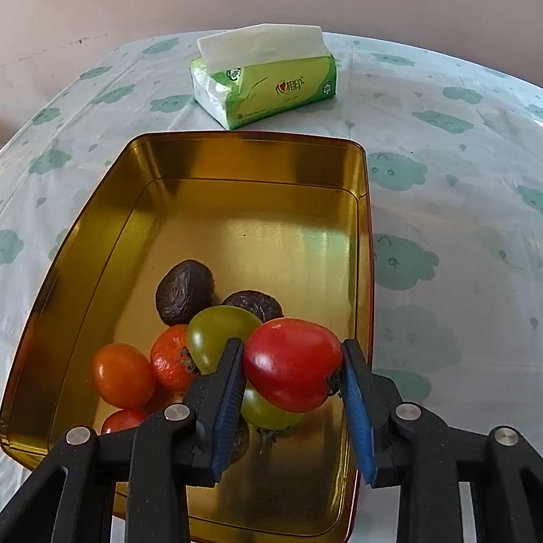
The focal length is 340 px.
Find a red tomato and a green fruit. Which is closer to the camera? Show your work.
Red tomato: at (290, 355), depth ≈ 10.0 cm
Green fruit: at (218, 324), depth ≈ 13.6 cm
Comparison: 10.0 < 13.6
Closer: red tomato
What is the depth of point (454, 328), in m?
0.192
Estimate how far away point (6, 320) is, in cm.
18.9
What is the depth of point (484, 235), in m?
0.235
